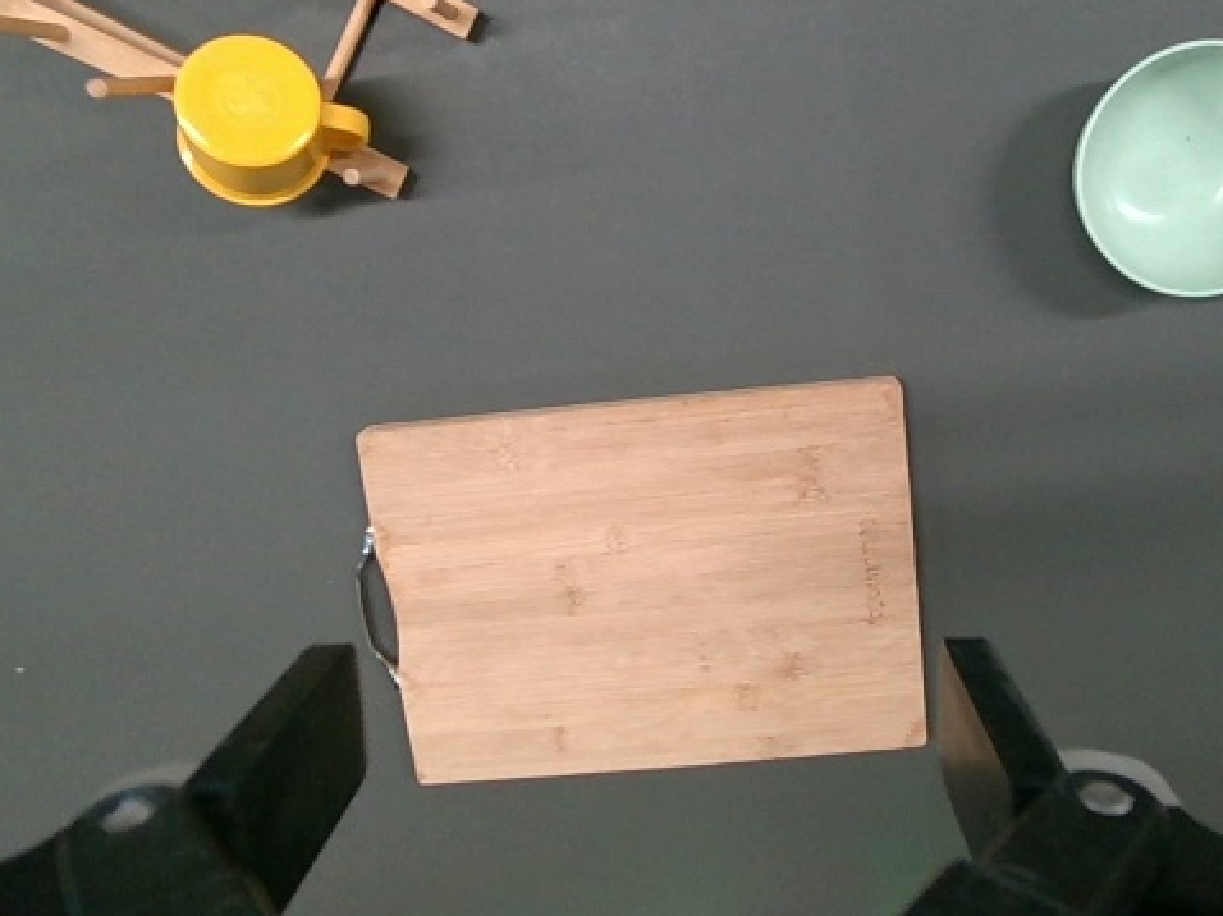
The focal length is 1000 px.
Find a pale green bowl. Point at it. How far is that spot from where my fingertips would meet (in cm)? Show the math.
Where the fingertips would meet: pixel (654, 705), depth ≈ 16.4 cm
Pale green bowl: pixel (1206, 152), depth ≈ 56.2 cm
Ahead = object depth - fingertip depth = 56.2 - 16.4 = 39.8 cm
Right of the fingertips ≈ 29.0 cm
Down from the fingertips ≈ -16.4 cm
Straight-line distance = √(ahead² + right² + down²) = √(39.8² + 29.0² + (-16.4)²) = 51.9 cm
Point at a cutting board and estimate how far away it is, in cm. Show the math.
Location: (666, 582)
Edges: (396, 607), (913, 560)
Size in pixels = √((913 - 396)² + (607 - 560)²) = 519 px
Actual size ≈ 32.4 cm
Distance from the camera = focal length × actual size / size in pixels = 1000 × 32.4 / 519 = 62.4 cm
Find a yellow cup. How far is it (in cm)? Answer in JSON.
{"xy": [257, 129], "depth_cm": 48.2}
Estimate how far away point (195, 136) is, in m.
0.47
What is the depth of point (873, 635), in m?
0.61
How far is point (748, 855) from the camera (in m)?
0.65
